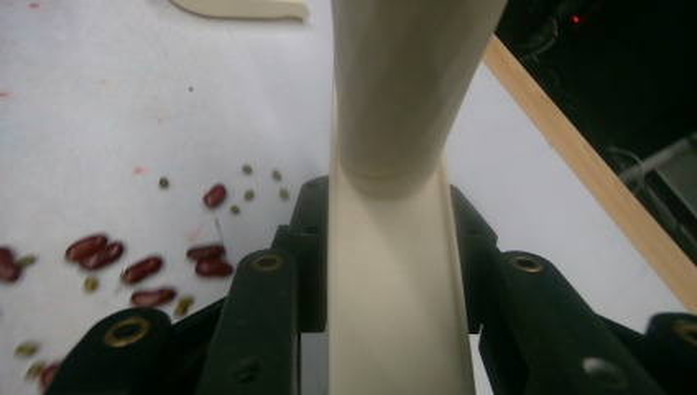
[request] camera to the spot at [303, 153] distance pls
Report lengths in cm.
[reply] It's about 21.6 cm away.
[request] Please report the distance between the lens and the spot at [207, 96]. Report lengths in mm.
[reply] It's roughly 213 mm from the lens.
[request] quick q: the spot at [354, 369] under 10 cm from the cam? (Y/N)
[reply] Y
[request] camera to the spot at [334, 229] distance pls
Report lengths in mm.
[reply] 82 mm.
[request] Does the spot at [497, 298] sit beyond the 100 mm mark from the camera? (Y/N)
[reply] N
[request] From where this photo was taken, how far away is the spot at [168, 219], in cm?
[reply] I'd say 16.8 cm.
